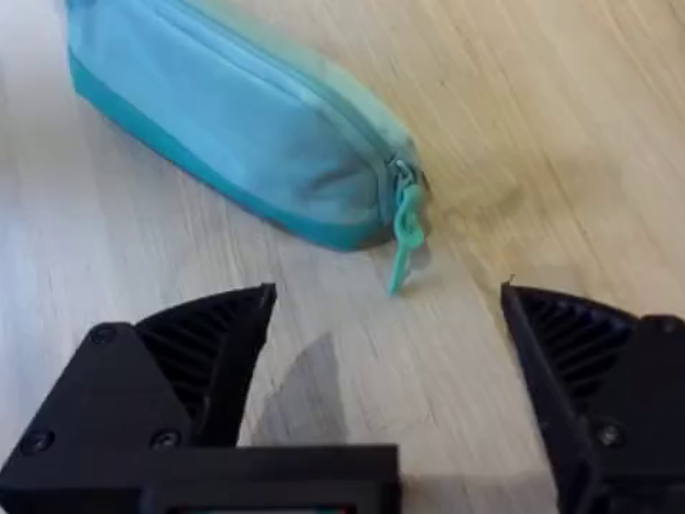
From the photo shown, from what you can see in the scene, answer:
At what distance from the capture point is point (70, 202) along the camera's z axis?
32.7cm

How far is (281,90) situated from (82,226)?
0.174 m

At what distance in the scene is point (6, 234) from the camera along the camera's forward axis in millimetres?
328

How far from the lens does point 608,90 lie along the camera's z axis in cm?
28.4

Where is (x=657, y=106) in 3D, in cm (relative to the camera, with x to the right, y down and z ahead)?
(17.5, -8.4, 27.6)

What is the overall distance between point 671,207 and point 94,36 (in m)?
0.319

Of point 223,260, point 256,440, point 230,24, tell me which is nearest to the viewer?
point 230,24

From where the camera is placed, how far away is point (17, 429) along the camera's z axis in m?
0.288

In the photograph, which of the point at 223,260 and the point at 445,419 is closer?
the point at 445,419

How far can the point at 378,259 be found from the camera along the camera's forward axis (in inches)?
10.99

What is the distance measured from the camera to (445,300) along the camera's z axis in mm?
265

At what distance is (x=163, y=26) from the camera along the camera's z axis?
24.1 centimetres

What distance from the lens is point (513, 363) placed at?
25.0 centimetres

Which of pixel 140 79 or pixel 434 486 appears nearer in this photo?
pixel 434 486

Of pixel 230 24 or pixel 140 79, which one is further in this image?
pixel 140 79

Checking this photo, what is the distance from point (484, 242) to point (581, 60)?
12.7cm

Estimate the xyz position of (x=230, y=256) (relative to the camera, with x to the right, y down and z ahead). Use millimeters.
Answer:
(-62, 0, 296)

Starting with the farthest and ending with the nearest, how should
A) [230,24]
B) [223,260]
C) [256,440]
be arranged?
[223,260] → [256,440] → [230,24]

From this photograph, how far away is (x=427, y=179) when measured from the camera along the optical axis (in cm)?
28.8

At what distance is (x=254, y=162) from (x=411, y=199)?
0.076 meters

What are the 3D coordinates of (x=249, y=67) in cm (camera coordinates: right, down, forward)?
(-3.8, -7.8, 21.8)

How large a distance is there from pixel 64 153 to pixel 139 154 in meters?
0.050

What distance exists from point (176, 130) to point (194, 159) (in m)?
0.017
